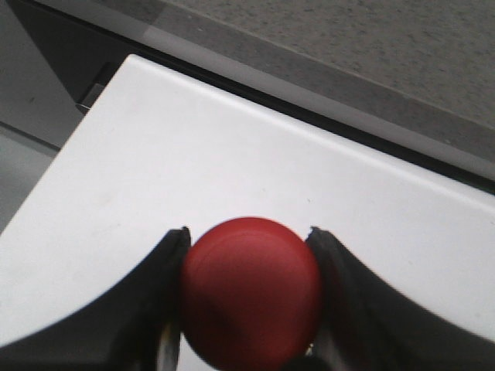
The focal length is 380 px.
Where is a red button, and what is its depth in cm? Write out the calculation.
Location: (251, 281)
Edge pixels: (181, 294), (321, 294)
Apparent span = 321 - 181 = 140 px
Actual span: about 3.7 cm
Distance = focal length * actual span / apparent span = 380 * 3.7 / 140 = 10.0 cm
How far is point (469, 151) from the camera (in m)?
0.332
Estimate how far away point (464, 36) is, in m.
0.324
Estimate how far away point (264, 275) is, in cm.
9.9
